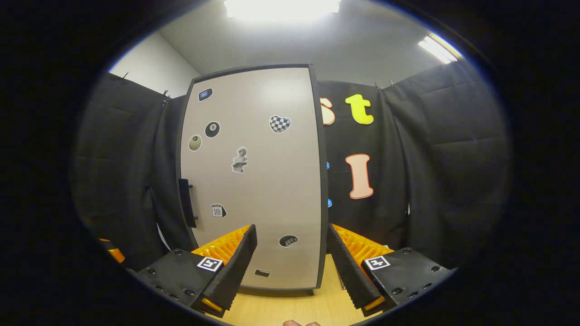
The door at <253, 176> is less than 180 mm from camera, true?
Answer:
No.
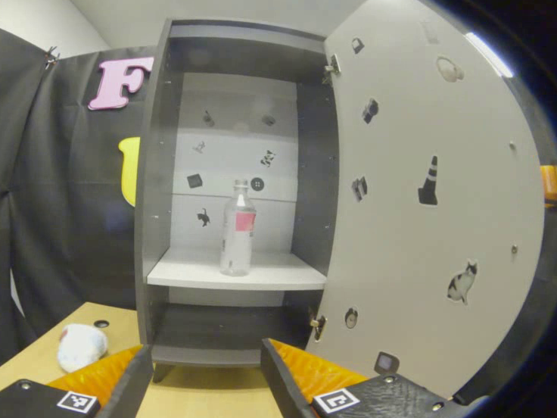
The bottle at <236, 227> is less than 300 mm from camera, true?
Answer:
No.
